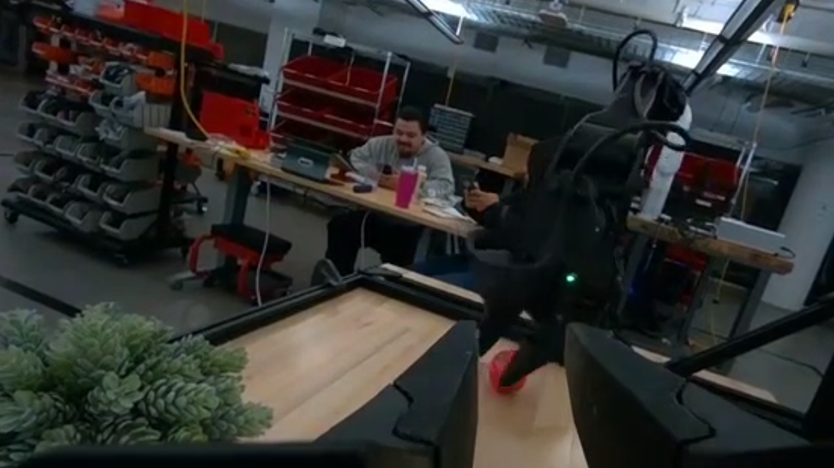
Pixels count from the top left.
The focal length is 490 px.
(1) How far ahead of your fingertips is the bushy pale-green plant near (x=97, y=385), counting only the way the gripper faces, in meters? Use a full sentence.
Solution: Counting only the direction the gripper points, the bushy pale-green plant near (x=97, y=385) is ahead of the jaw tips by 0.095 meters.
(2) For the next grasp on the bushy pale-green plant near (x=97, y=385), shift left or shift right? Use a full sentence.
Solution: In the photo, the bushy pale-green plant near (x=97, y=385) is found to the left of the gripper.
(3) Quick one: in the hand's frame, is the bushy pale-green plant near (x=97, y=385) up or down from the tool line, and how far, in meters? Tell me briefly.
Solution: Shift 0.075 meters down.
